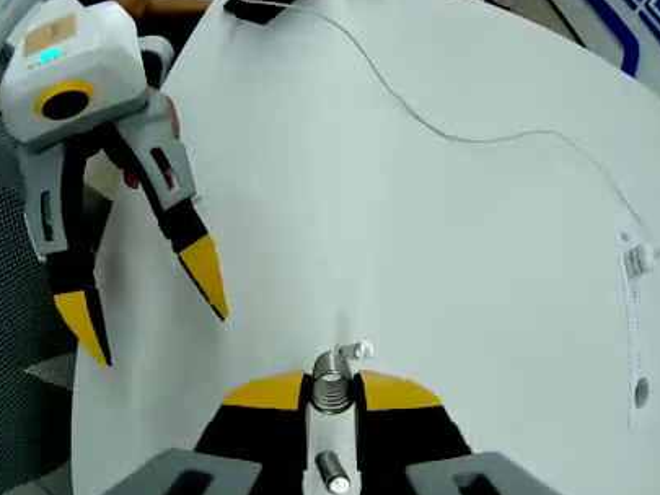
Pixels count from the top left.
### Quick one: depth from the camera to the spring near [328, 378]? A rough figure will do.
12 cm

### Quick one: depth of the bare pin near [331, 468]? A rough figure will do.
19 cm

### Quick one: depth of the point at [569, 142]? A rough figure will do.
38 cm

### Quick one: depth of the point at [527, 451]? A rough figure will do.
23 cm

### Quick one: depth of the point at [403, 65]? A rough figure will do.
37 cm

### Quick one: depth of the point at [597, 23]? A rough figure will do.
171 cm

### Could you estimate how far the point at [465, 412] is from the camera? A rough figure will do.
24 cm

